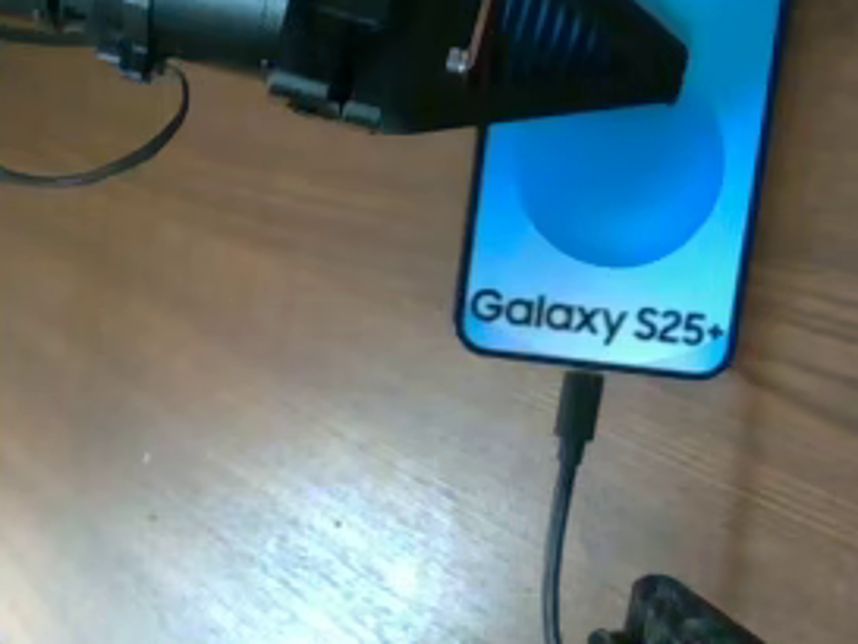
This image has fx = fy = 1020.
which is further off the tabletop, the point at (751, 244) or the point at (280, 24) point at (280, 24)
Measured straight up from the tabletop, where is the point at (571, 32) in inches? 2.6
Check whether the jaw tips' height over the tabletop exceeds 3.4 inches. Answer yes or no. Yes
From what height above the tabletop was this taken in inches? 10.6
